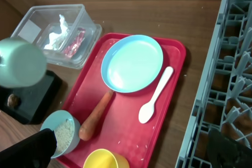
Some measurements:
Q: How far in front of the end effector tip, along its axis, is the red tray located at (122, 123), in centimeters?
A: 24.8 cm
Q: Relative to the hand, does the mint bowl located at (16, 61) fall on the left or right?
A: left
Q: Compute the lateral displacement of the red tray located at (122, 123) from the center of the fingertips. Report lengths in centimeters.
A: left by 2.0 cm
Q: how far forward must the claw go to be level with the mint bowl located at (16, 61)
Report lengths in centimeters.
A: 23.8 cm
